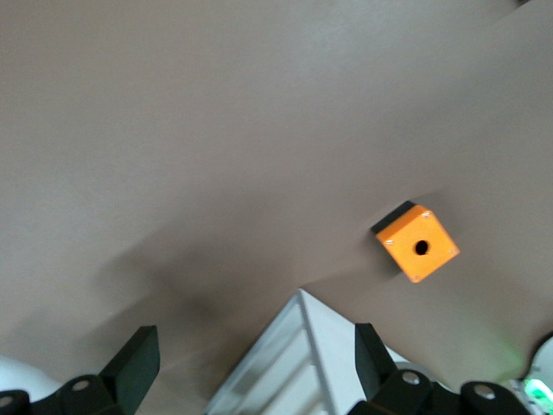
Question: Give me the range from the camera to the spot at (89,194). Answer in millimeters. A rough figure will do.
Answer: about 469 mm

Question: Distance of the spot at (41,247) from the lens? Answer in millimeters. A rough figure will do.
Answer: about 485 mm

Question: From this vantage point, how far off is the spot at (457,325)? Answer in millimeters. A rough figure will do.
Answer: about 541 mm

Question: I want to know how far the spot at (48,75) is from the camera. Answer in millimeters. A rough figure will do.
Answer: about 429 mm

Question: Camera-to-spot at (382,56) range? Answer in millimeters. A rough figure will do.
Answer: about 438 mm

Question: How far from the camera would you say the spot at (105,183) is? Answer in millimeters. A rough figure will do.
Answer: about 466 mm

